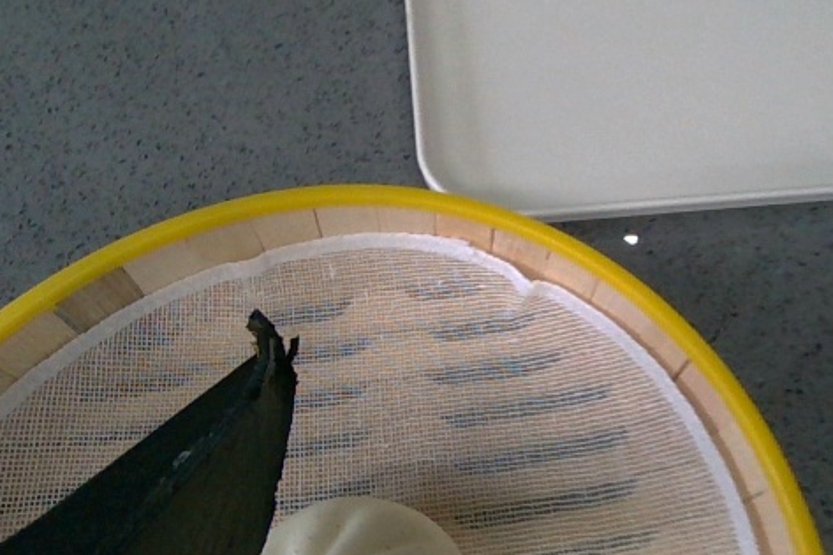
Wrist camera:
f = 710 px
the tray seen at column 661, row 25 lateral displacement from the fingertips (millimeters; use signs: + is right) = 66
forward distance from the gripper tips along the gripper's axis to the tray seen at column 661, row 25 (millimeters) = 279
